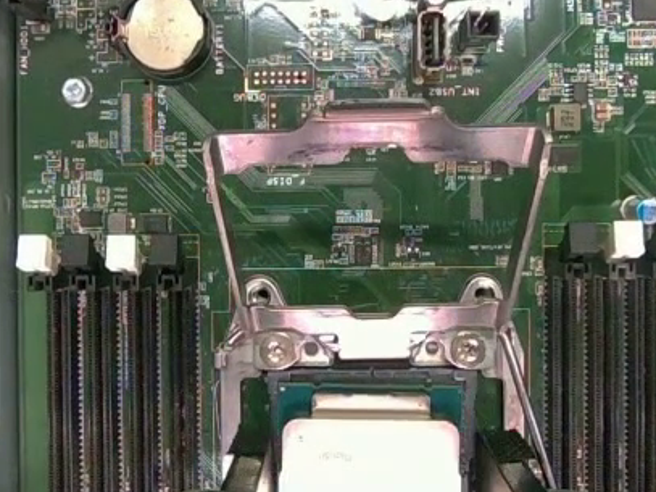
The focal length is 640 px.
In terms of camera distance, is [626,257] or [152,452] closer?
[626,257]

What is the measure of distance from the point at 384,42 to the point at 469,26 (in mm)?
22

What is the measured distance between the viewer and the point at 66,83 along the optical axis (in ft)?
0.530

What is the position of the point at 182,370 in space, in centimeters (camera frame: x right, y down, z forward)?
(-3.7, 3.1, 16.4)

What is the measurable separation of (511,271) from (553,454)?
47mm

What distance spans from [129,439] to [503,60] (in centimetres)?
13.5

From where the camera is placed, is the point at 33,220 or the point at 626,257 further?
the point at 33,220

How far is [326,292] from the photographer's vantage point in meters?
0.163

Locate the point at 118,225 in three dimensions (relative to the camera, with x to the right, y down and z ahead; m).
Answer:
(-0.053, -0.005, 0.163)

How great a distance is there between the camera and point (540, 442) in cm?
14.8

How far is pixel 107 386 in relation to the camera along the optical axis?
6.45 inches

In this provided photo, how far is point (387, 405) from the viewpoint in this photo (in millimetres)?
155

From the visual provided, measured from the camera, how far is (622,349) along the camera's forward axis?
158mm

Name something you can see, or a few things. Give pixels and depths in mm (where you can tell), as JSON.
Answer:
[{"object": "opened metal cover", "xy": [374, 129]}, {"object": "green board", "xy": [358, 25], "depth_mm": 159}]

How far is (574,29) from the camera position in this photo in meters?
0.157

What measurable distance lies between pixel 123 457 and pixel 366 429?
64mm

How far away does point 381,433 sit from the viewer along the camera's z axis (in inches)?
5.88
